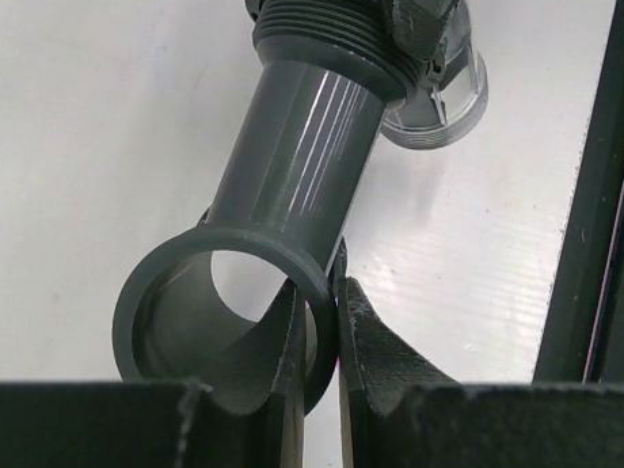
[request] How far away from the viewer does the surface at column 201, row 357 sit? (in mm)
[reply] Roughly 162 millimetres from the viewpoint.
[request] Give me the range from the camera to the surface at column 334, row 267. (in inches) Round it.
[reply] Maybe 6 inches.
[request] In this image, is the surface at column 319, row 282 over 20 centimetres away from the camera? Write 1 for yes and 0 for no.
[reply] 0
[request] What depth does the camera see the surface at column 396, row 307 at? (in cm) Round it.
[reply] I'd say 34 centimetres.
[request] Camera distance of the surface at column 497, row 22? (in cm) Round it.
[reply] About 37 centimetres.
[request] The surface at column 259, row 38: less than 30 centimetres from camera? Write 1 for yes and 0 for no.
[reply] 1
